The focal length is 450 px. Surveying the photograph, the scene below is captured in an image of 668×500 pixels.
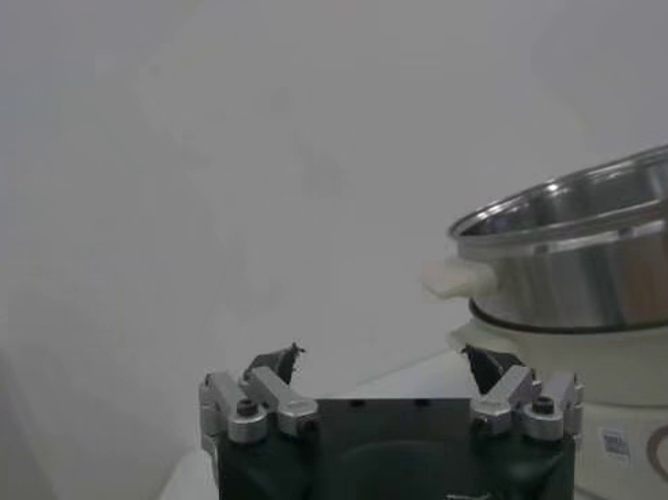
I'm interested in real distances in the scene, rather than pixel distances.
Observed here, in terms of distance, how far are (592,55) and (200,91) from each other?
1.922 ft

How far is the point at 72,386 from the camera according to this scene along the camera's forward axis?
0.639 m

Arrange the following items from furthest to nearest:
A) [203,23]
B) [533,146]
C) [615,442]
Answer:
[533,146] → [203,23] → [615,442]

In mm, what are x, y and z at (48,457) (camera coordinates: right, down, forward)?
(-403, 293, 649)

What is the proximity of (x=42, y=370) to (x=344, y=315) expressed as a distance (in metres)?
0.423

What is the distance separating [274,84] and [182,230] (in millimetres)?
235

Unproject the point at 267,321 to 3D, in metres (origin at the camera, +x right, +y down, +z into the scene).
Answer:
(-0.097, 0.105, 0.663)

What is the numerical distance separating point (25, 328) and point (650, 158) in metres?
0.780

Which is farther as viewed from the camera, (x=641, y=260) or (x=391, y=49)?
(x=391, y=49)

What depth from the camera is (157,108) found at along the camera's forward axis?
1.969 feet

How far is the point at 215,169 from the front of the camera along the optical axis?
622 millimetres

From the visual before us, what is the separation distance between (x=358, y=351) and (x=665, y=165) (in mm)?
463

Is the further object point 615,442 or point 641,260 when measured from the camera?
point 615,442

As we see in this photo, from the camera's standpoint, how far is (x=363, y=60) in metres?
0.628

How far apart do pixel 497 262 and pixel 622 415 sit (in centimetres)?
12.0

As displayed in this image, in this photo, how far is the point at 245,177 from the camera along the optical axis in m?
0.629

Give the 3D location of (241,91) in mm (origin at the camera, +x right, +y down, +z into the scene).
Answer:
(-124, -214, 612)

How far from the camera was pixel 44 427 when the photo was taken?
2.106 feet

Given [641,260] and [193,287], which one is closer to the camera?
[641,260]

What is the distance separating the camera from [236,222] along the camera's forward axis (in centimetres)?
63.6

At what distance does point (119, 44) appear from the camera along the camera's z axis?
0.582 m

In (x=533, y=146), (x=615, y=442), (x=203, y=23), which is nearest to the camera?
(x=615, y=442)

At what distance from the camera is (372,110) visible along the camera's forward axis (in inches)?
25.16
